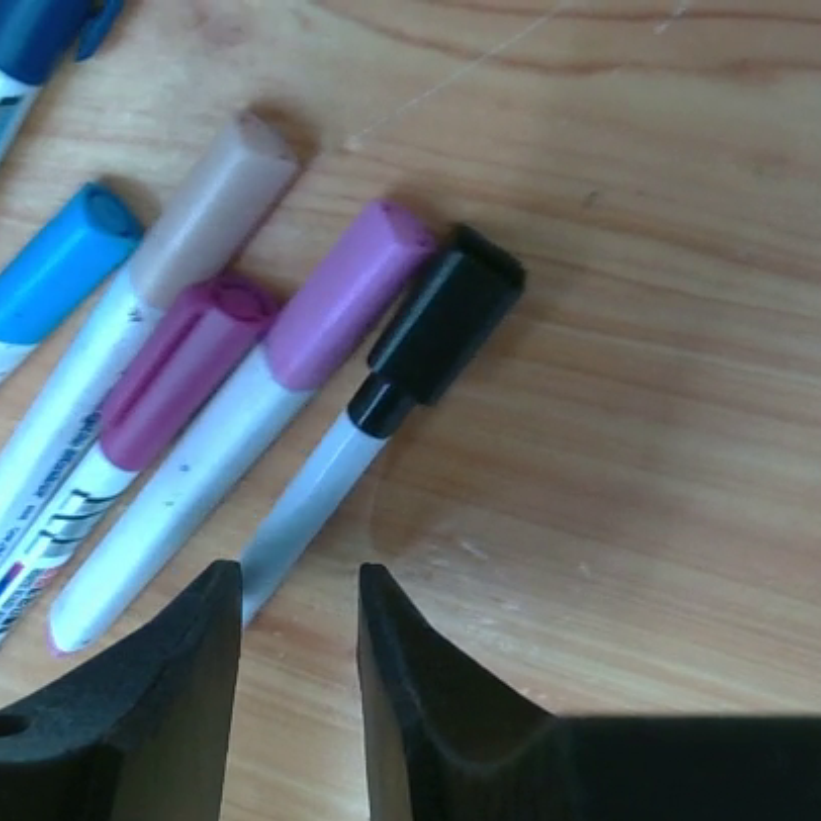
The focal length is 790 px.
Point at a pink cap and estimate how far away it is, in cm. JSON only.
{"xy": [352, 284], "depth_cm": 11.5}
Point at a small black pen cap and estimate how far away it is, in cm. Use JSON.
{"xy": [470, 284], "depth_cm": 11.0}
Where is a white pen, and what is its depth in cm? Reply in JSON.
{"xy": [83, 243], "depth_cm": 12.1}
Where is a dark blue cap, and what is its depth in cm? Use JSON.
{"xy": [25, 35], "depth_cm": 10.7}
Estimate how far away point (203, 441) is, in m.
0.135
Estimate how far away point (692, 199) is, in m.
0.108
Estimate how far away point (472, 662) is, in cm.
9.7
